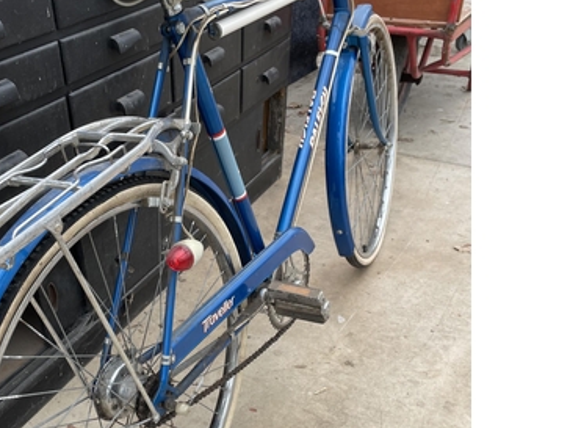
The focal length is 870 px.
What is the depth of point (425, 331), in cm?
190.4
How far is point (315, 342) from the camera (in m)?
1.89
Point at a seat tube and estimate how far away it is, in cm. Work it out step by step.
Position in the image: (221, 145)
Endpoints: (185, 41), (259, 251)
Apparent size = √((259 - 185)² + (251 - 41)²) = 223 px
Real size ≈ 36.4 cm
Distance = focal length × real size / apparent size = 870 × 36.4 / 223 = 142.0 cm
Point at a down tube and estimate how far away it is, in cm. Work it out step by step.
Position in the image: (313, 123)
Endpoints: (277, 235), (343, 11)
Apparent size = √((343 - 277)² + (235 - 11)²) = 234 px
Real size ≈ 42.6 cm
Distance = focal length × real size / apparent size = 870 × 42.6 / 234 = 158.4 cm
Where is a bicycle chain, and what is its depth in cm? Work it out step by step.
Position in the image: (230, 373)
Endpoints: (155, 427), (295, 322)
Apparent size = √((295 - 155)² + (427 - 322)²) = 175 px
Real size ≈ 29.3 cm
Distance = focal length × real size / apparent size = 870 × 29.3 / 175 = 145.7 cm
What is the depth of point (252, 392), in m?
1.77
